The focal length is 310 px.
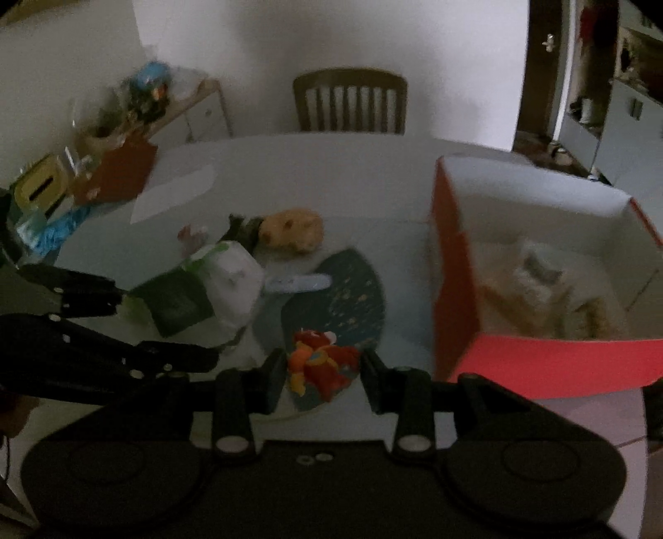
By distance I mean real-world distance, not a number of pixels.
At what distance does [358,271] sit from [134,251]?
0.331m

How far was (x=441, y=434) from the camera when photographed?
0.681 ft

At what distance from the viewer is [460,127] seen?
1.089 m

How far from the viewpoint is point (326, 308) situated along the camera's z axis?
0.993 feet

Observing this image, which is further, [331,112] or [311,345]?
[331,112]

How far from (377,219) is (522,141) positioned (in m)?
2.762

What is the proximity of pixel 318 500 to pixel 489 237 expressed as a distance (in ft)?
1.193

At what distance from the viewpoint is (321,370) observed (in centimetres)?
13.1

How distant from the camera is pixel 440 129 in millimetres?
1121

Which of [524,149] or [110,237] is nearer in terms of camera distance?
[110,237]

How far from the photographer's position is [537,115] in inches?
83.17

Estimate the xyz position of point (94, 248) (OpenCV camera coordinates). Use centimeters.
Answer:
(-40.1, -5.8, 42.3)

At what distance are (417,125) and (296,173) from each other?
36.00 inches

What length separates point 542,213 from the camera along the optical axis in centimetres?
28.9

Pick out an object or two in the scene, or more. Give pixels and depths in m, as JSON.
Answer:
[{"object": "open red box", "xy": [539, 265], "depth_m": 0.230}, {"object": "wooden chair", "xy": [350, 102], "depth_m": 1.090}, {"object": "dark patterned mat", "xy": [348, 290], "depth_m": 0.314}]

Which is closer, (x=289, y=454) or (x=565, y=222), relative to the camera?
(x=289, y=454)

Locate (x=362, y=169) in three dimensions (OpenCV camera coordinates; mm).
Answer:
(59, -182, 472)

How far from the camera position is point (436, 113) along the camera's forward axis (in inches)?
42.15
